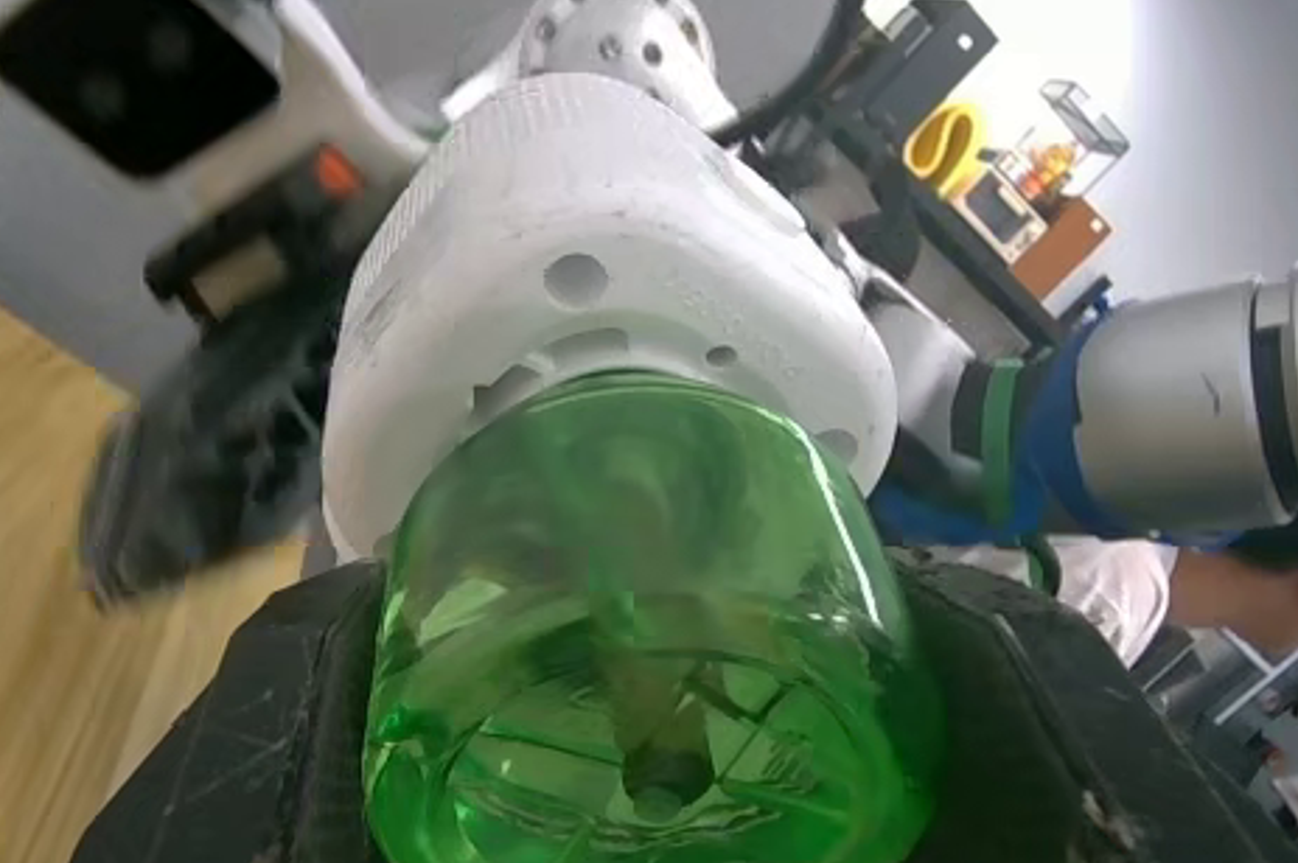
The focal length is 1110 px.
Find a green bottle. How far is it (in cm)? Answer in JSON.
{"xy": [660, 718], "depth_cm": 8.1}
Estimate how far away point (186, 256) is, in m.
0.198
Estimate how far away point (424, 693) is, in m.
0.080
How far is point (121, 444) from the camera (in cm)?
16.5
